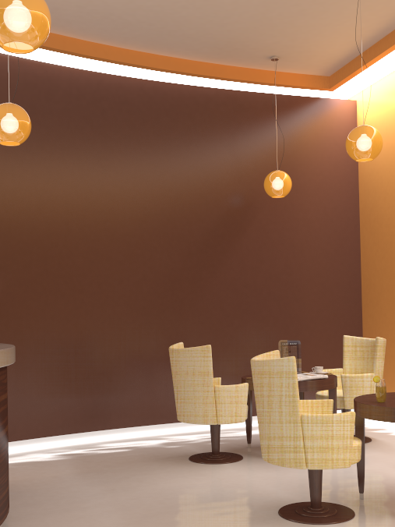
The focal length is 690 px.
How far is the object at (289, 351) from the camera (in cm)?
641.6
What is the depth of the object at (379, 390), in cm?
447.5
